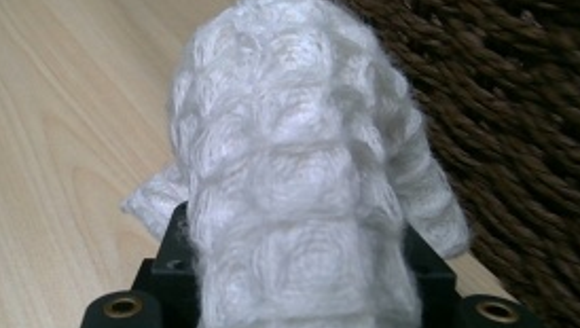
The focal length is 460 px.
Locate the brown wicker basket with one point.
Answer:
[551, 104]

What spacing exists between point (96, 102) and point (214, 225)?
0.175 metres

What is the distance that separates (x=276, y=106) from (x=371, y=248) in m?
0.025

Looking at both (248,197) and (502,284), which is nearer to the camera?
(248,197)

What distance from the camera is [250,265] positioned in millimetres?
63

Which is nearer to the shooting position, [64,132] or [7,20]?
[64,132]

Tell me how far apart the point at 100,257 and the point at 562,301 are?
0.156 metres

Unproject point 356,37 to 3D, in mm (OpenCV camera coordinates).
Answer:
(11, -21, 79)

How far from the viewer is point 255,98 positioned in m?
0.073

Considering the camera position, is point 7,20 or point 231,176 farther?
point 7,20

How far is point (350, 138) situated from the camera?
6.9 cm

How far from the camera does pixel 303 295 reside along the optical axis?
60mm

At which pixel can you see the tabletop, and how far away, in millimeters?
(22, 125), 210 millimeters

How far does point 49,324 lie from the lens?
149 millimetres

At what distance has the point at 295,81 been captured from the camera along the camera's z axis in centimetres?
7.2

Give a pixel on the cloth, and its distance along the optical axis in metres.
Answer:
(305, 263), 0.062 metres

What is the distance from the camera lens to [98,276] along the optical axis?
0.527 ft

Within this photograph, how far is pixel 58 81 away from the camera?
0.750 feet

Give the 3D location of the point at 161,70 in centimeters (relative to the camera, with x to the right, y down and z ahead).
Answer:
(-6.5, -4.7, 23.0)

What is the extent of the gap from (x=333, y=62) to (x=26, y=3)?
0.277 m
